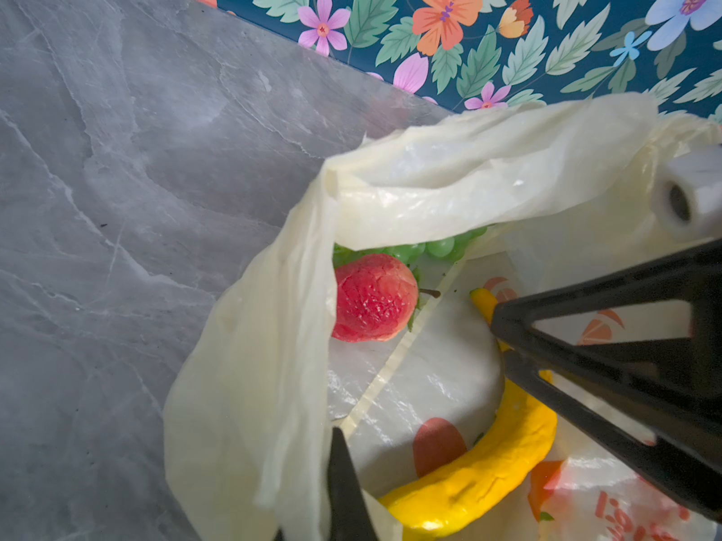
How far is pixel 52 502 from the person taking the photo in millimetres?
109

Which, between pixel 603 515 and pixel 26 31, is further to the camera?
pixel 26 31

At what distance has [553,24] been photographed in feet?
1.233

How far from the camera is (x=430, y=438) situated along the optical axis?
0.200 metres

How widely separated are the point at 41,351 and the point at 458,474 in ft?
0.707

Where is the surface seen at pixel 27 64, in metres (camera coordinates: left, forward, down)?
(0.222, 0.180, -0.129)

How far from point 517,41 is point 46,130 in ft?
1.543

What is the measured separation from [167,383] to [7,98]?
19.6 cm

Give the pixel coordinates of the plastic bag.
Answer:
(451, 188)

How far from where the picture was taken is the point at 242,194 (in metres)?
0.214

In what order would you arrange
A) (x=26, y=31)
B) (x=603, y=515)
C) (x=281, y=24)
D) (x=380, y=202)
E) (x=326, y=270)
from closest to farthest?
(x=326, y=270) < (x=380, y=202) < (x=603, y=515) < (x=26, y=31) < (x=281, y=24)

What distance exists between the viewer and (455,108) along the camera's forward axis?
0.448 m

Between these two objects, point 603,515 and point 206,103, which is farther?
point 206,103

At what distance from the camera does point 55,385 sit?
124 mm

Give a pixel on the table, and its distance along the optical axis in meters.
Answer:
(54, 235), 0.148 meters

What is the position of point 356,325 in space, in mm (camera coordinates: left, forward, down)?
(4, 173, 30)

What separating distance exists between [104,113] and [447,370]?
0.970 ft

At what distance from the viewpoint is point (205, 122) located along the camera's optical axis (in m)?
0.226

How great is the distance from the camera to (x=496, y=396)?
23.8cm
